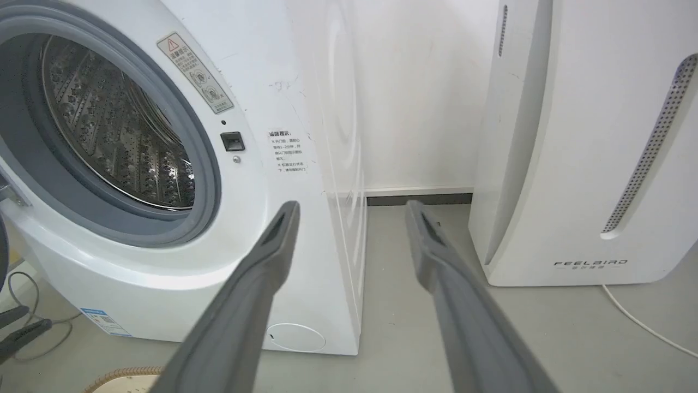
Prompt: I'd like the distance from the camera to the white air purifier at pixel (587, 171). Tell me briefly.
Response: 41.7 centimetres from the camera.

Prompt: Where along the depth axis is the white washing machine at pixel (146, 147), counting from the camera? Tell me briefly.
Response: About 64.3 centimetres.

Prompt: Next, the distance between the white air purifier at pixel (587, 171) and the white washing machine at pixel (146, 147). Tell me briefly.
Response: approx 90.6 centimetres

